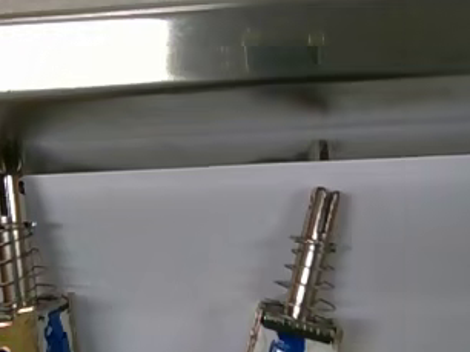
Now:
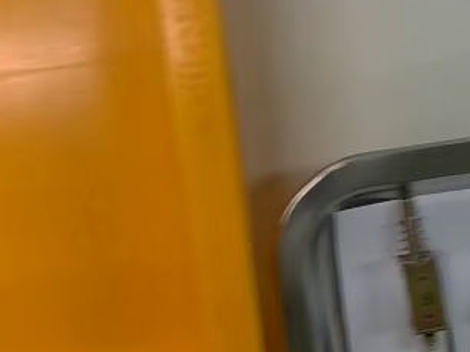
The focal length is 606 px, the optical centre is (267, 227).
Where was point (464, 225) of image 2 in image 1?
[145, 248]
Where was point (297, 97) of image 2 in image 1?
out of view
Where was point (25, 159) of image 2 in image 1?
out of view
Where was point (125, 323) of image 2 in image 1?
out of view
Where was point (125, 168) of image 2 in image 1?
out of view
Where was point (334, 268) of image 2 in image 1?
out of view
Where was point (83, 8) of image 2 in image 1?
out of view
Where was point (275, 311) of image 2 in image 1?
out of view
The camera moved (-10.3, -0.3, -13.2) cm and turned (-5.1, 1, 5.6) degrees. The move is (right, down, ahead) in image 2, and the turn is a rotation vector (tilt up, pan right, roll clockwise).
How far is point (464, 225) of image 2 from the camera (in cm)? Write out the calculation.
In image 1: (145, 248)
Lens distortion: small
Without the rotation = (145, 248) rotated by (5.1, -1, -5.6) degrees = (134, 206)
Shift in x = 134 - 464 = -330 px
Pixels from centre = 134 - 267 = -133 px
Depth = (focal length * move right - pixels from centre * move ahead) / shift = (606 * (-10.3) - (-133) * (-13.2)) / (-330) = (-6241.8 - 1755.6) / (-330) = -7997.4 / (-330) = 24.2 cm
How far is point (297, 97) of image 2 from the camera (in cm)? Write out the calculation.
In image 1: out of view, so can't triangulate
Depth by eye ≈ 23.3 cm
